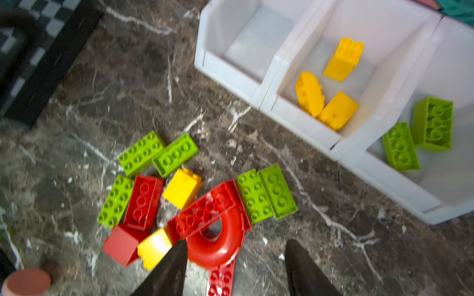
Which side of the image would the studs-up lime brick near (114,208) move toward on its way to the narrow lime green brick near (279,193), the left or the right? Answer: right
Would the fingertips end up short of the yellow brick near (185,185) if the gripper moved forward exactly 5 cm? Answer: Yes
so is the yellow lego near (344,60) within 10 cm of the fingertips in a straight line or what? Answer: No
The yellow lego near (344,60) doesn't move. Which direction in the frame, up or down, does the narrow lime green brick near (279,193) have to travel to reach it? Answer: up
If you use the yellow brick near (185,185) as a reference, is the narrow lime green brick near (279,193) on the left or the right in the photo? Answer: right
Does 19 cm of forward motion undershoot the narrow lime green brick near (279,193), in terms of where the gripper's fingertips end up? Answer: No
